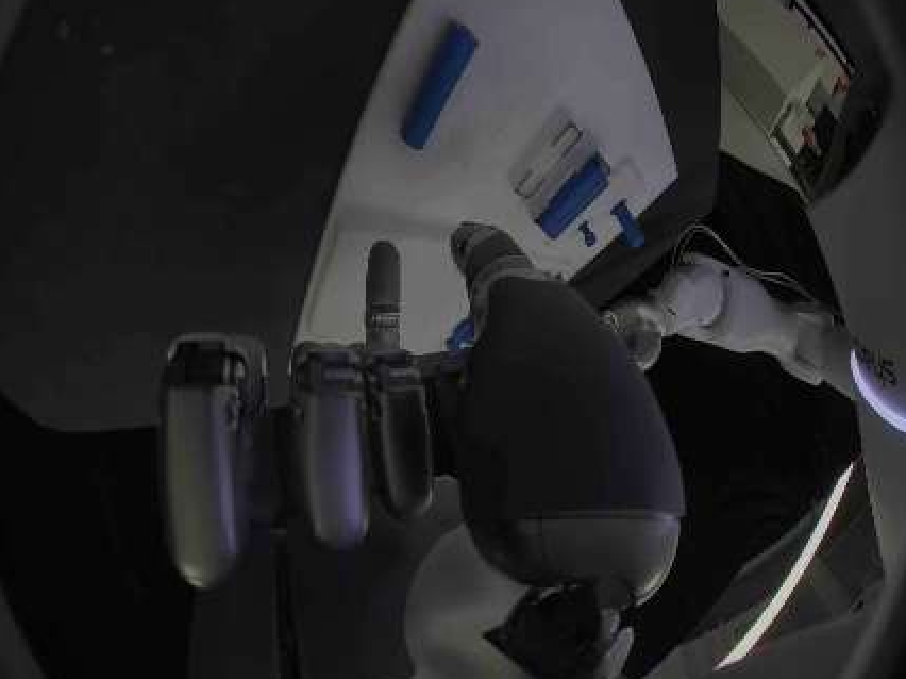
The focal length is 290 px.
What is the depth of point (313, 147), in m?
0.127
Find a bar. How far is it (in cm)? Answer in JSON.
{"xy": [439, 84], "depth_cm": 10.8}
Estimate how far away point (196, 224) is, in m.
0.125
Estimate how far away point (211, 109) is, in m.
0.089
